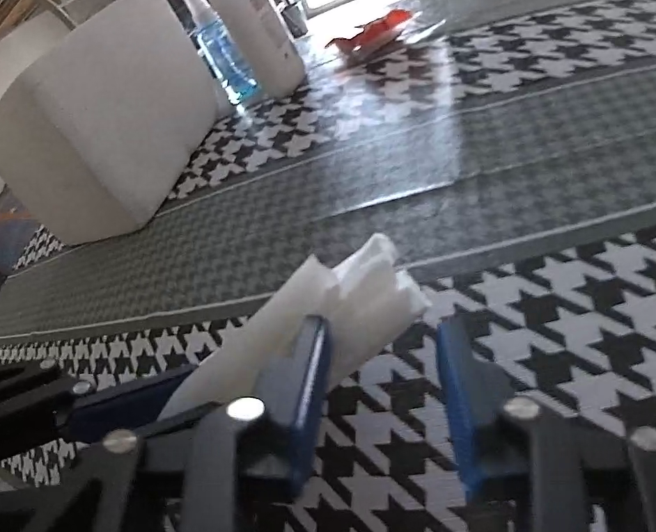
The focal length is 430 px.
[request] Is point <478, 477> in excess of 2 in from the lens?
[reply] yes
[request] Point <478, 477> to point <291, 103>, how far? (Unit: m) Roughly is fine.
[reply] I'd say 0.33 m.
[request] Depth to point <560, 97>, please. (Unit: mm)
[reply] It's 194 mm away.
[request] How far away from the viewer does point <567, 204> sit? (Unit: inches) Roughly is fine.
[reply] 6 in, roughly.
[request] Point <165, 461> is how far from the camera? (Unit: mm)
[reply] About 76 mm.
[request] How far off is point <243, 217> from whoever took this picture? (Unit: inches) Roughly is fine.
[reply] Roughly 10 in.
